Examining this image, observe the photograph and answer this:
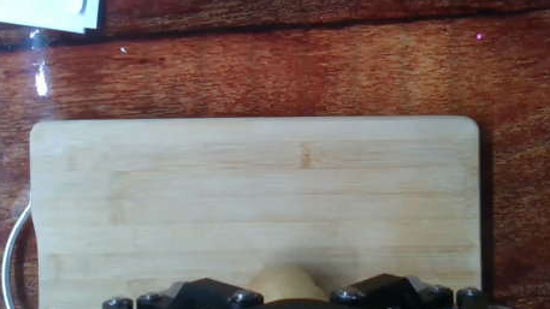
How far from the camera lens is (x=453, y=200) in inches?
15.87

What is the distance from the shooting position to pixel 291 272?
15.37 inches

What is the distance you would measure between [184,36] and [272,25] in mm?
69

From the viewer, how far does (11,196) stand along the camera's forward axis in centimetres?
43.5

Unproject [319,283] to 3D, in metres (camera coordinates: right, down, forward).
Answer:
(0.034, 0.096, 0.411)

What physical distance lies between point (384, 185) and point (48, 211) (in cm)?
25.0

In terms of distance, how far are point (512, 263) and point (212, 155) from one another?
247 mm

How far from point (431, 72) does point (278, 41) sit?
12.2 centimetres

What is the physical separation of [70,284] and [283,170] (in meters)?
0.18

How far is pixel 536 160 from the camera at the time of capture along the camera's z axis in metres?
0.42

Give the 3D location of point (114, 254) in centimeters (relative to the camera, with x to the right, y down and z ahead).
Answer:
(-11.8, 7.4, 41.6)

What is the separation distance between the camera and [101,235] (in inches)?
16.37

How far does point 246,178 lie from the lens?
0.41m

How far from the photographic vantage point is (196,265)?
41.4cm

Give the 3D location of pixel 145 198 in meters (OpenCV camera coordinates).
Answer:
(-0.096, 0.033, 0.413)

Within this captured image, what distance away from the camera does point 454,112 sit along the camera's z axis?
418 mm

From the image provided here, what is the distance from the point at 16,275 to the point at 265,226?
0.646ft

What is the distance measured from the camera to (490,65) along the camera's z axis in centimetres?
41.5
